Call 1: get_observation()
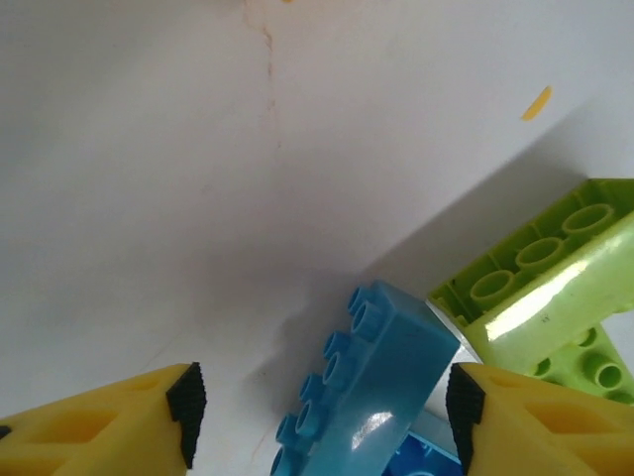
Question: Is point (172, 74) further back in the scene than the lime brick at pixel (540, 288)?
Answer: Yes

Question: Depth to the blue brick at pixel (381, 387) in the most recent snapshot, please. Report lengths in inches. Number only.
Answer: 3.8

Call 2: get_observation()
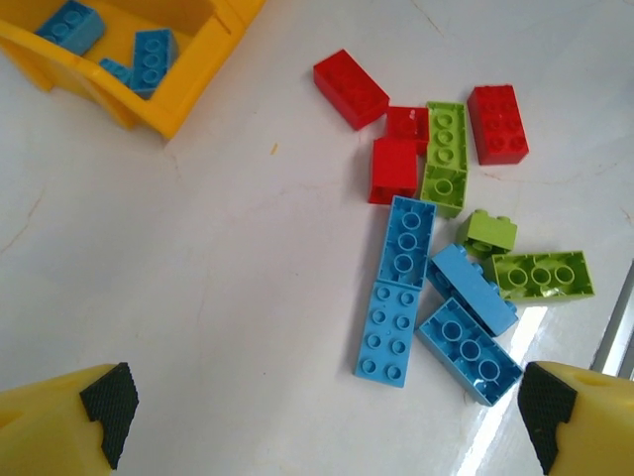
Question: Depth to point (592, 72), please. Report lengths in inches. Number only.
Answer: 13.4

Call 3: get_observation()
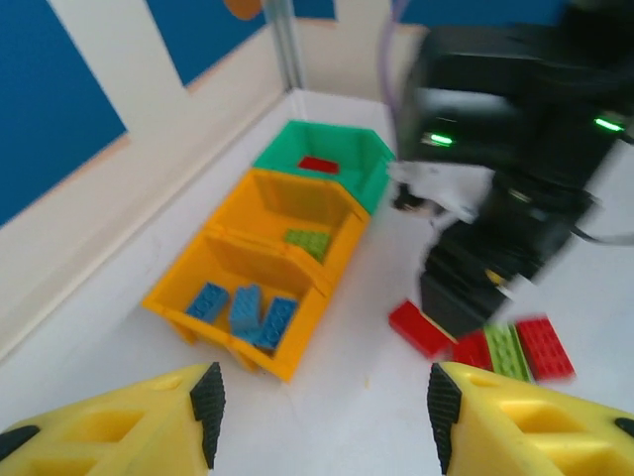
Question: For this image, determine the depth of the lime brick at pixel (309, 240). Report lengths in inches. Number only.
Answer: 20.9

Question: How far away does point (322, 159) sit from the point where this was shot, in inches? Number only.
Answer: 25.3

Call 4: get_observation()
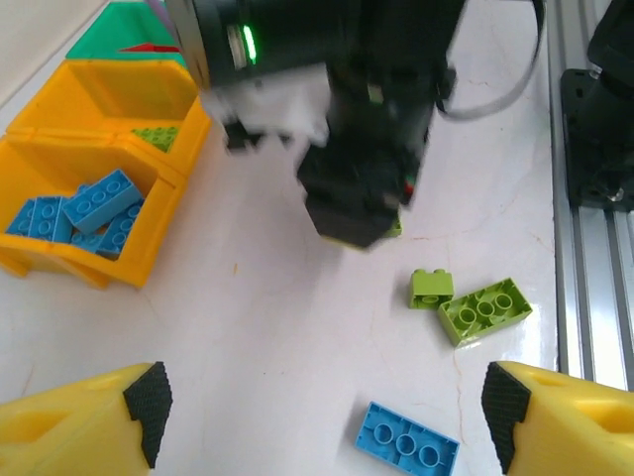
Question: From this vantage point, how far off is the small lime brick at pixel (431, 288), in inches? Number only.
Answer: 12.1

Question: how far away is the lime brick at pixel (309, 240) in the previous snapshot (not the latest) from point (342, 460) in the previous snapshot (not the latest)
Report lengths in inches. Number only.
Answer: 10.5

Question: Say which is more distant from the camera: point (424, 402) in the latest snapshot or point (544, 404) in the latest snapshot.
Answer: point (424, 402) in the latest snapshot

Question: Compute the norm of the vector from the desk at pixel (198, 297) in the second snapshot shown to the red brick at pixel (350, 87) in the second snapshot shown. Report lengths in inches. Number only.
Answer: 8.0

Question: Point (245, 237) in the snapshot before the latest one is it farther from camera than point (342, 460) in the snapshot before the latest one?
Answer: Yes

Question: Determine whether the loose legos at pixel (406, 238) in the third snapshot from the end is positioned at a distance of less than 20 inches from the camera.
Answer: Yes

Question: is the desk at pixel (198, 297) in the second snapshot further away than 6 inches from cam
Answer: Yes

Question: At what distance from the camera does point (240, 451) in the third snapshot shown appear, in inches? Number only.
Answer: 15.1

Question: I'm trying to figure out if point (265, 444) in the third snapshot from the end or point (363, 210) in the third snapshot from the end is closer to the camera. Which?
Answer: point (265, 444) in the third snapshot from the end

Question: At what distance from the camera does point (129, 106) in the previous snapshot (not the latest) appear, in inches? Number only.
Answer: 22.8

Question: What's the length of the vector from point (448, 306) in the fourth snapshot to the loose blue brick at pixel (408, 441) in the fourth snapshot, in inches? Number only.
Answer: 4.2

